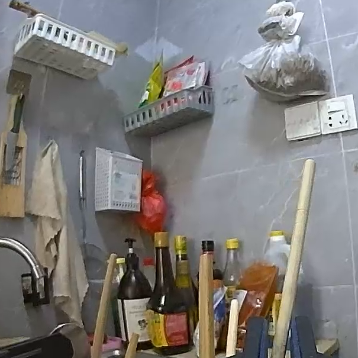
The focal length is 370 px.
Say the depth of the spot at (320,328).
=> 71.1 centimetres.
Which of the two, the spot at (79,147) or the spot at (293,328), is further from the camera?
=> I'd go with the spot at (79,147).
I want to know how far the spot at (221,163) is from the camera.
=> Somewhere near 95.9 centimetres.
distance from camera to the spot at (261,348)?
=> The spot at (261,348) sits about 9.4 centimetres away.
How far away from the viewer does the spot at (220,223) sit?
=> About 93.2 centimetres from the camera.
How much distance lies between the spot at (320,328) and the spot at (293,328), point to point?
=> That's roughly 72.1 centimetres.
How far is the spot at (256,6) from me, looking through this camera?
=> The camera is 97.4 centimetres from the spot at (256,6).
